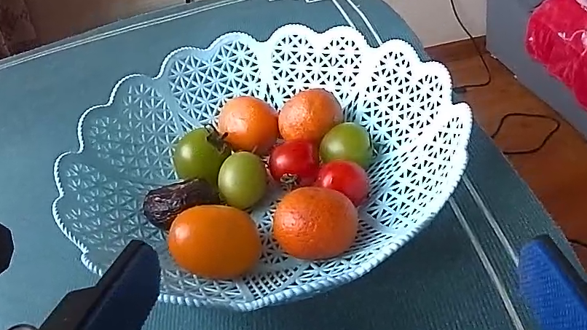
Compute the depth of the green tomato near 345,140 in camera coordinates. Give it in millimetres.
251 millimetres, roughly.

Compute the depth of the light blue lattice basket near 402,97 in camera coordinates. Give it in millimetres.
270 millimetres, roughly.

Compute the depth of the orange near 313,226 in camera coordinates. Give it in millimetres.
193 millimetres, roughly.

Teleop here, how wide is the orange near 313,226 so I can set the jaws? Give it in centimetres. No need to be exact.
Approximately 4 centimetres.

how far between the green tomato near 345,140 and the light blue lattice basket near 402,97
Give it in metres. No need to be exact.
roughly 0.05 metres

